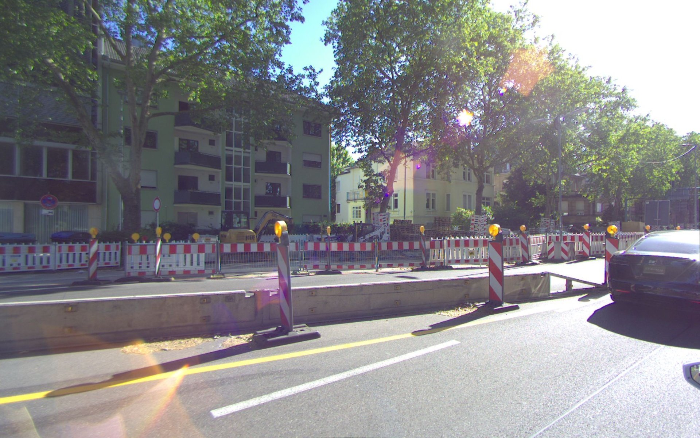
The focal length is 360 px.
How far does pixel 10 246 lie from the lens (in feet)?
42.0

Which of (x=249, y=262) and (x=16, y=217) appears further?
(x=16, y=217)

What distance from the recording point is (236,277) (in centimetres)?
1015

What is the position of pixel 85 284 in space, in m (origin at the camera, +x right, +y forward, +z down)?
(-6.66, 8.97, 1.52)

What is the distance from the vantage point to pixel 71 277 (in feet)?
35.6

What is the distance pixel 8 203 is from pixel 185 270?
19.1m

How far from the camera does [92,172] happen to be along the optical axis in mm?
23160

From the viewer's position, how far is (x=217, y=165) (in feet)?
93.9

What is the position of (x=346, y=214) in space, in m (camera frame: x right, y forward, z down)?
(-1.05, 56.30, -1.06)

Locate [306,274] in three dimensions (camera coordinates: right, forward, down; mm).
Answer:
(-1389, 10837, 1533)

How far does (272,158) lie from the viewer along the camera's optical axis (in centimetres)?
3063

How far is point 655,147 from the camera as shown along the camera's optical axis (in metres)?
52.9

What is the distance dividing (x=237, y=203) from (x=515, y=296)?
28.8 m

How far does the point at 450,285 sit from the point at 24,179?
25.9 meters

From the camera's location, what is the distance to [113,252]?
632 inches

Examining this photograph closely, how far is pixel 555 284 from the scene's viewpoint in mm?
8709

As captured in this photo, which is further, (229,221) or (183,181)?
(183,181)

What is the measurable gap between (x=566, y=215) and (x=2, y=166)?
70926 mm

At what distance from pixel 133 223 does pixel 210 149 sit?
41.1ft

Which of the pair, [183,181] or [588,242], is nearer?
[588,242]

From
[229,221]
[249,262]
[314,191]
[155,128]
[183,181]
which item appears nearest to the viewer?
[249,262]

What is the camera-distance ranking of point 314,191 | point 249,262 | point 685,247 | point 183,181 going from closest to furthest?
1. point 685,247
2. point 249,262
3. point 183,181
4. point 314,191

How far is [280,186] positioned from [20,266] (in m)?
21.1
